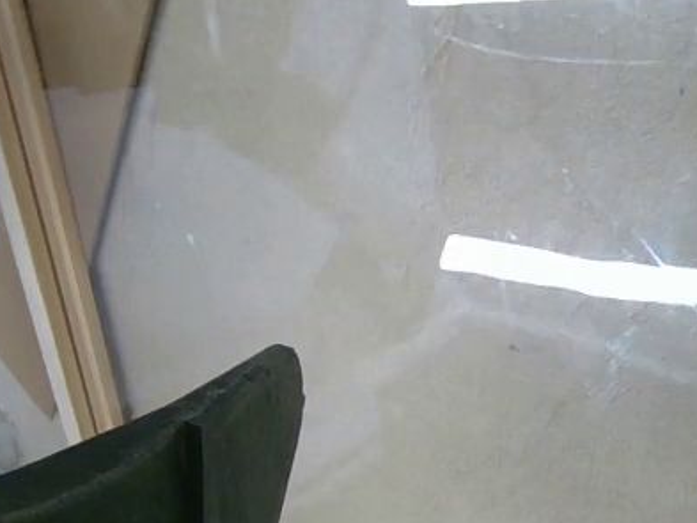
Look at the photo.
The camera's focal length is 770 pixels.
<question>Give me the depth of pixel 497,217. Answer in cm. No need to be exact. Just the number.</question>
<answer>22</answer>
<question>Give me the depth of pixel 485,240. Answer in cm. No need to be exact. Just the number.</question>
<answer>23</answer>
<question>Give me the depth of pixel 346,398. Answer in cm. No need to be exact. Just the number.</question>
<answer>30</answer>
